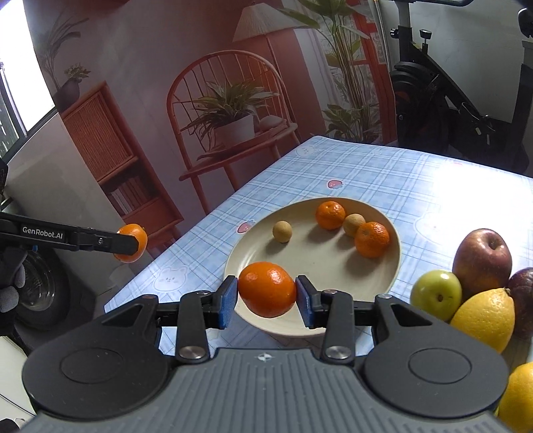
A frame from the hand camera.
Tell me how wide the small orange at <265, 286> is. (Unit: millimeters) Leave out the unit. 29
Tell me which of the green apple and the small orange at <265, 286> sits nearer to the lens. small orange
